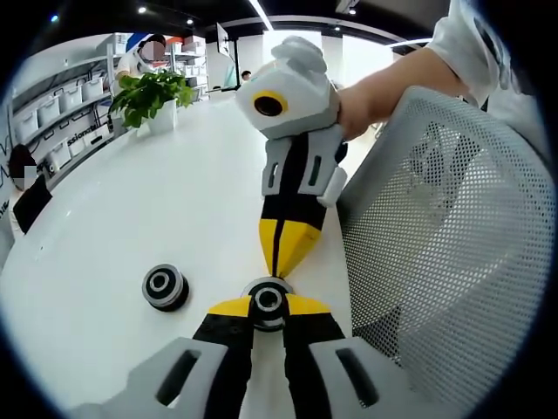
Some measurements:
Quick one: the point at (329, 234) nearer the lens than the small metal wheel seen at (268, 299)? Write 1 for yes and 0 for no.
0
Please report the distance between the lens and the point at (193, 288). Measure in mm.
145
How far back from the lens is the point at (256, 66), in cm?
386.3
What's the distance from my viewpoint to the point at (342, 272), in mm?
158
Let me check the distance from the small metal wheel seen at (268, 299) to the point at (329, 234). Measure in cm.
10.5
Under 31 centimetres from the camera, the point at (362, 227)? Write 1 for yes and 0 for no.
1
